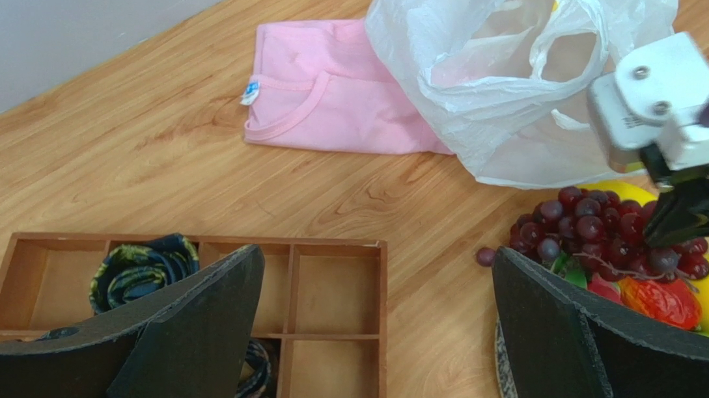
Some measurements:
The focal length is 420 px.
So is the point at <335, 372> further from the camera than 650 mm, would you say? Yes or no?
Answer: No
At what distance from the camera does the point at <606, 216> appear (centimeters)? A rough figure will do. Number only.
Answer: 35
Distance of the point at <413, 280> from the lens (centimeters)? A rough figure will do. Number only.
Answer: 43
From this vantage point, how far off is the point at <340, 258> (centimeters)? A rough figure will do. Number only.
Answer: 44
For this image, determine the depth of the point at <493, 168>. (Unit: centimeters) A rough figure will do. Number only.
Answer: 39
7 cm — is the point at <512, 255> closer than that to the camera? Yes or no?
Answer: No
